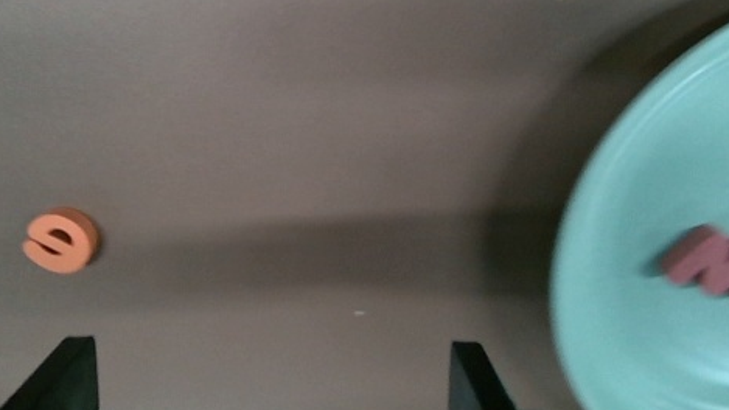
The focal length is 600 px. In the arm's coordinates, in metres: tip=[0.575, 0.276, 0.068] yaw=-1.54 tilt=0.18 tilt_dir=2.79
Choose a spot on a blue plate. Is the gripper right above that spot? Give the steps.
Blue plate: at (675, 367)
Spot straight below the gripper: (300, 237)
Error right in the image ≈ 0.146 m
Error up in the image ≈ -0.051 m
Image right, in the arm's axes = (cos(yaw), sin(yaw)) = (cos(-1.54), sin(-1.54)) = (0.031, -1.000)
Image up, in the arm's axes = (-sin(yaw), cos(yaw)) = (1.000, 0.031)
Move = error right * image right + error up * image up = 0.146 * (0.031, -1.000) + (-0.051) * (1.000, 0.031) = (-0.046, -0.148) m
New position = tip + move = (0.575, 0.276) + (-0.046, -0.148) = (0.529, 0.128) m
Distance to move = sqrt((-0.046)^2 + (-0.148)^2) = 0.155 m
Lined up (within 0.02 m)? 0.155 >= 0.02, so no
